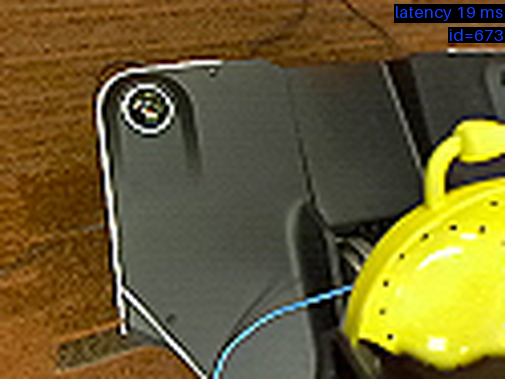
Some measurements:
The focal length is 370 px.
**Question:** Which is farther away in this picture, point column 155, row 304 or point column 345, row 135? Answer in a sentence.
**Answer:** Point column 345, row 135 is the more distant one.

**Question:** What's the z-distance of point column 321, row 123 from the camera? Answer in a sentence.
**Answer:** It's 50.7cm away.

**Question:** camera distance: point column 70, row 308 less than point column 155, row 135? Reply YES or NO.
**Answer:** NO

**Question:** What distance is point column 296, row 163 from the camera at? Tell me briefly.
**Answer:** Close to 44.5cm.

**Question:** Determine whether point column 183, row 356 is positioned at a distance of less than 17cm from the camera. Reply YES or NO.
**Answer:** NO

